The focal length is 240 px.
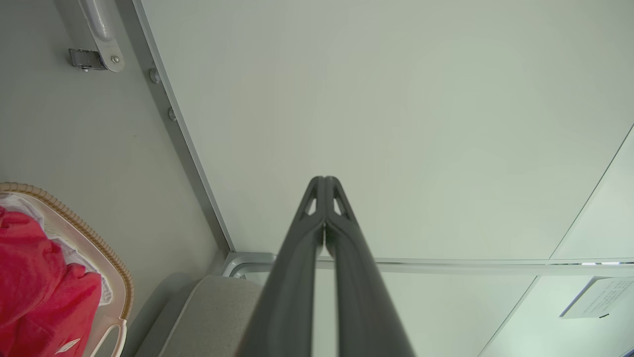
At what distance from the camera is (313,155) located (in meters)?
0.658

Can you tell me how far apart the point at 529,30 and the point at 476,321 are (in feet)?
3.651

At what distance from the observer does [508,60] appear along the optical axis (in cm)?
47.4

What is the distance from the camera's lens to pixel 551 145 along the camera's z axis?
21.83 inches

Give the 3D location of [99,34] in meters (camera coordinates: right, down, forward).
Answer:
(-0.389, -0.243, 0.411)

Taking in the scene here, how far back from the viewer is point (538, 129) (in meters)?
0.539

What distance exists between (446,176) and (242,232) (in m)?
0.669

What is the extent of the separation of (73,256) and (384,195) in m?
0.668

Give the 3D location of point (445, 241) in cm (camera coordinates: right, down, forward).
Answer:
(41.7, 23.0, 77.9)

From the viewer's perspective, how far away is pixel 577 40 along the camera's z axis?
437 millimetres

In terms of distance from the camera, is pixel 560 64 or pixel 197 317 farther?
pixel 197 317

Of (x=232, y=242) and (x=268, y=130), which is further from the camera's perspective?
(x=232, y=242)

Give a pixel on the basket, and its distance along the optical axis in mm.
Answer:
(117, 277), 382 mm

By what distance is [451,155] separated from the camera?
605 millimetres

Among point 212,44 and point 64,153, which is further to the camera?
point 212,44

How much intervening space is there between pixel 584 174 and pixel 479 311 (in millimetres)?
688

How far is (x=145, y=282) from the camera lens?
590 mm

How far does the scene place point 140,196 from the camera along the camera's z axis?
1.930 ft
